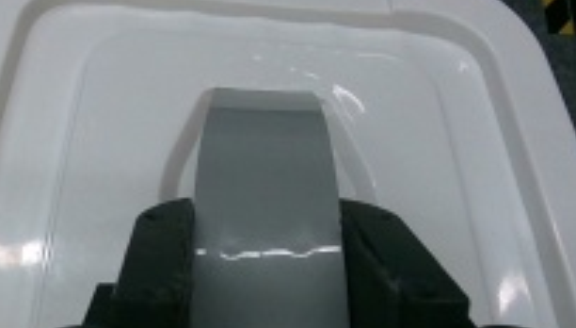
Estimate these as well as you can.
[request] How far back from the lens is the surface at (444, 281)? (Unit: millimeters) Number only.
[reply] 81
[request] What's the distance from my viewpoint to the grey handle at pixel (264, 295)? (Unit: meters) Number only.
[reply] 0.091
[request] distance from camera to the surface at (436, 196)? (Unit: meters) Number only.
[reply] 0.221
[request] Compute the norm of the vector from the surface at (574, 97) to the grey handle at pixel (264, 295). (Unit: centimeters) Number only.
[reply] 120.7
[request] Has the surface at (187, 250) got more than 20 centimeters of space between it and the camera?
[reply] no
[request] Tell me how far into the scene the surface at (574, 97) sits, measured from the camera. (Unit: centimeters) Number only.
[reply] 117.6
